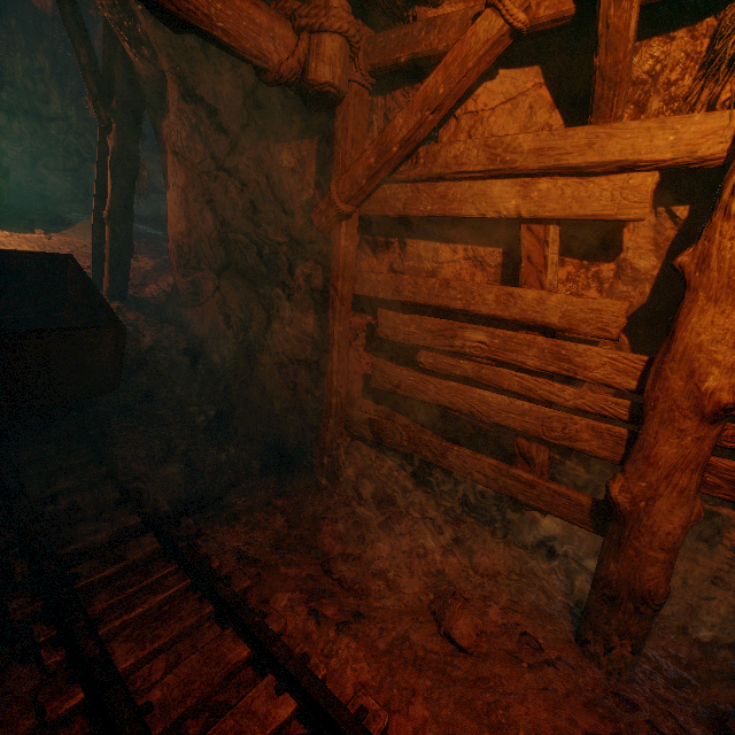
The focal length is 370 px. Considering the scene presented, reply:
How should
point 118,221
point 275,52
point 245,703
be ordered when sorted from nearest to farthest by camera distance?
point 245,703 → point 275,52 → point 118,221

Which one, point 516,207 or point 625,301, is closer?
point 625,301

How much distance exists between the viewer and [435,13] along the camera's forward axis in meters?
2.48

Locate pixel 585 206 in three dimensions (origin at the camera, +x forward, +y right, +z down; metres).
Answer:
(2.27, 1.35, -1.00)

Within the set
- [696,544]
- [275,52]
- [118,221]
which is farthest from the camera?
[118,221]

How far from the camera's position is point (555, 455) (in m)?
3.25

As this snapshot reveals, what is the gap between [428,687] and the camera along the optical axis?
85.9 inches

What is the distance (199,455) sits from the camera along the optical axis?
13.7 ft

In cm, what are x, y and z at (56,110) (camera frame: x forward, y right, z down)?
(812, -686, -567)

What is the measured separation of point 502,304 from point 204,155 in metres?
4.28

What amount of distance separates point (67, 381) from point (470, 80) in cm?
397

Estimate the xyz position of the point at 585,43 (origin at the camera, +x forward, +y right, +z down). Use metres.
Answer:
(2.36, 1.40, -2.09)

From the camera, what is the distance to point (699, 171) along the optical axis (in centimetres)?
223

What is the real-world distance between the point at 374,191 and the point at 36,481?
3.96 metres

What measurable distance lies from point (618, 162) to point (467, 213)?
0.92 meters

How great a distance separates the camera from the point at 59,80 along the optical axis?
308 inches

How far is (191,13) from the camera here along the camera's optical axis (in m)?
2.06

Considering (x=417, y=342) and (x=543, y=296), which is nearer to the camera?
(x=543, y=296)

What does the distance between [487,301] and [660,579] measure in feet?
6.51

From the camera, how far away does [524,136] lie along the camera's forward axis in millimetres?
2400

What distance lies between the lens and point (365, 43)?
2746 mm

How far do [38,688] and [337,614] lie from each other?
67.4 inches

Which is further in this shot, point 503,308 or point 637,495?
point 503,308
